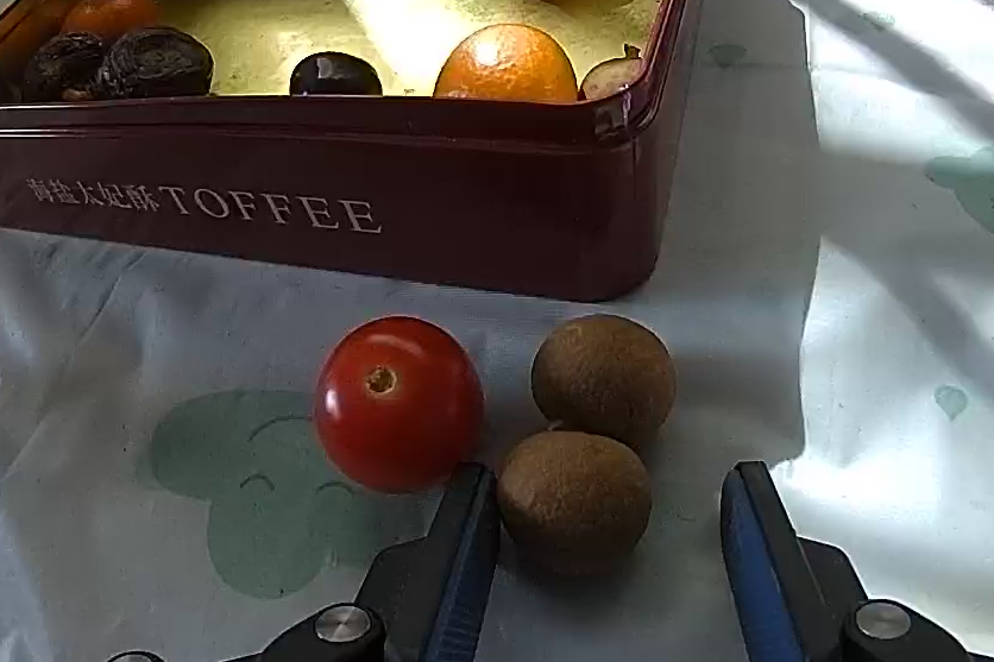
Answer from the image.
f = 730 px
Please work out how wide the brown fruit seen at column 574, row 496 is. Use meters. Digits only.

0.024

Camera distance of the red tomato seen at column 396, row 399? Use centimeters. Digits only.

11.2

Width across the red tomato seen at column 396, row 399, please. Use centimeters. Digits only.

2.8

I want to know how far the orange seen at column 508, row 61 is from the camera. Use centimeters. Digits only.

15.8

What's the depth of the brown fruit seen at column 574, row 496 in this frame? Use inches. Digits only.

4.3

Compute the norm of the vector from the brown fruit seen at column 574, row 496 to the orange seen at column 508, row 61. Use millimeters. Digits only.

99

